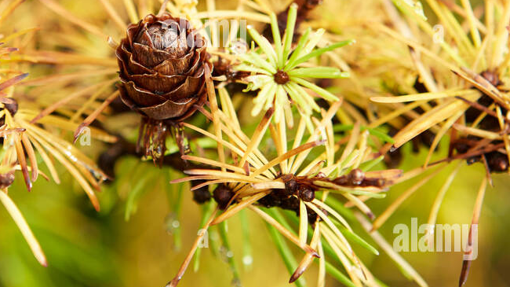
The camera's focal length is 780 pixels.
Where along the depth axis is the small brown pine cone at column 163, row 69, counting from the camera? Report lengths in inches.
Looks like 6.9 inches.

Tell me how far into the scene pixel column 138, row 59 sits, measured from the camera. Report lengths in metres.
Pixel column 138, row 59 sits about 0.177 metres away.

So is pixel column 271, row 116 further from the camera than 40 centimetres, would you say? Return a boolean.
false

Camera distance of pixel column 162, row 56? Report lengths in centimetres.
17.5 centimetres or so.

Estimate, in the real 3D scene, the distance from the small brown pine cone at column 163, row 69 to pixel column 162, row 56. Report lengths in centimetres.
Roughly 0.3 centimetres in a straight line.

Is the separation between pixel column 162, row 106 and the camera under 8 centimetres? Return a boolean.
false

